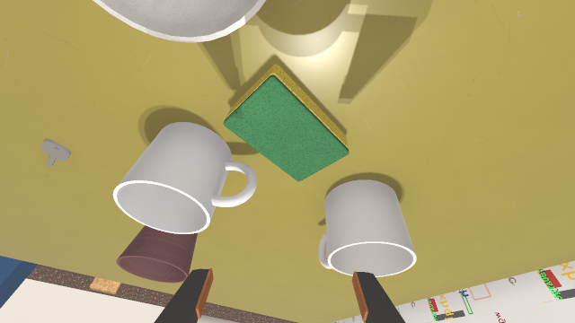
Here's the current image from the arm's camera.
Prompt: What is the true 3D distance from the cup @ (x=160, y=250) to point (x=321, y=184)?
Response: Straight-line distance, the cup @ (x=160, y=250) to point (x=321, y=184): 21 centimeters.

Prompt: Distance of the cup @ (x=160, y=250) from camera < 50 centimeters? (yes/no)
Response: Yes.

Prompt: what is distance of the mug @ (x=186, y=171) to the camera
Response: From where the picture was taken, the mug @ (x=186, y=171) is about 19 centimeters away.

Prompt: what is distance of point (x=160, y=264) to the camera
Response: In camera coordinates, point (x=160, y=264) has a depth of 34 centimeters.

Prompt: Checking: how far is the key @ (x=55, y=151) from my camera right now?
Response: From the lens, the key @ (x=55, y=151) is about 27 centimeters away.

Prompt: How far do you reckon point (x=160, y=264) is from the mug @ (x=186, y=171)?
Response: Point (x=160, y=264) and the mug @ (x=186, y=171) are 23 centimeters apart.

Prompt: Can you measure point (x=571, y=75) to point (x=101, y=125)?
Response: The distance from point (x=571, y=75) to point (x=101, y=125) is 42 centimeters.

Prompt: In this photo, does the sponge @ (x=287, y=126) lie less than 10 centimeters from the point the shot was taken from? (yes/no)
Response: No.

